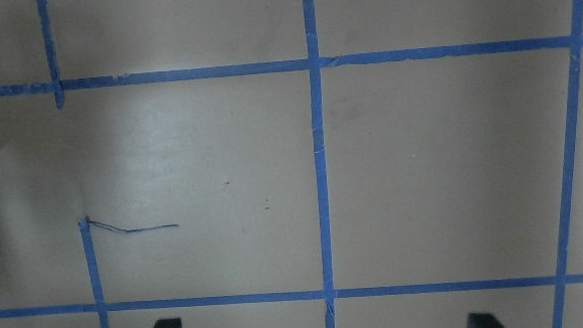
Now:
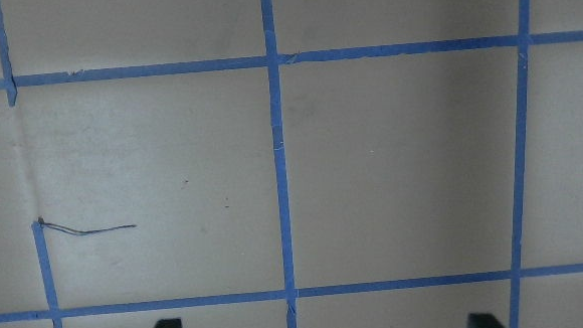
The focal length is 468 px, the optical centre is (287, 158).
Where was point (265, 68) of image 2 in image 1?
[307, 71]
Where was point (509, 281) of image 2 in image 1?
[553, 287]
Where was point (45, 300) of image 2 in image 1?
[92, 294]
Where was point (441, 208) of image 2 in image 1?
[484, 213]
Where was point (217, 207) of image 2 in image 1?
[257, 209]
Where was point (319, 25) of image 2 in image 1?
[362, 27]
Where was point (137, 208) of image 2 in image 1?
[179, 209]
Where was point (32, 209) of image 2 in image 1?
[79, 208]
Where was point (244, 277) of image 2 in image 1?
[283, 277]
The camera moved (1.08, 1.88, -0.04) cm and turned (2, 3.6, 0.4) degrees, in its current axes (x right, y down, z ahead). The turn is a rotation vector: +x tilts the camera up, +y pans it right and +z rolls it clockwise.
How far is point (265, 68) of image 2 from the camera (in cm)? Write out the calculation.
Match in image 1: (307, 71)
Lens distortion: small
Without the rotation = (307, 71) rotated by (-2, -3.6, -0.4) degrees = (277, 88)
Disparity in y = 88 - 68 = 20 px
Pixels from centre = 88 - 158 = -70 px
Depth = (focal length × move down - pixels from centre × move ahead) / disparity = (468 × 1.88 - (-70) × (-0.04)) / 20 = (879.84 - 2.8) / 20 = 877.04 / 20 = 43.9 cm
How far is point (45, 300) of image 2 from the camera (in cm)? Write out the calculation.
Match in image 1: (92, 294)
Lens distortion: small
Without the rotation = (92, 294) rotated by (-2, -3.6, -0.4) degrees = (55, 318)
Disparity in y = 318 - 300 = 18 px
Pixels from centre = 318 - 158 = 160 px
Depth = (focal length × move down - pixels from centre × move ahead) / disparity = (468 × 1.88 - 160 × (-0.04)) / 18 = (879.84 - (-6.4)) / 18 = 886.24 / 18 = 49.2 cm
